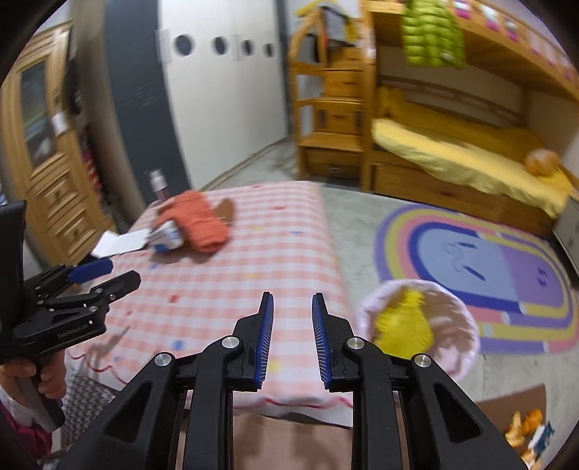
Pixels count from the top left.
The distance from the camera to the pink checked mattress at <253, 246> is 35.1 cm.
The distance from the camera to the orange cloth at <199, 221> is 33.4 cm.
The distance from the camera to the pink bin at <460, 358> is 30.4 cm.
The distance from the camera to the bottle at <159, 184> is 49.5 cm.
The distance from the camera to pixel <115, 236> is 42.1 cm.
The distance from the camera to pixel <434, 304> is 43.0 cm.
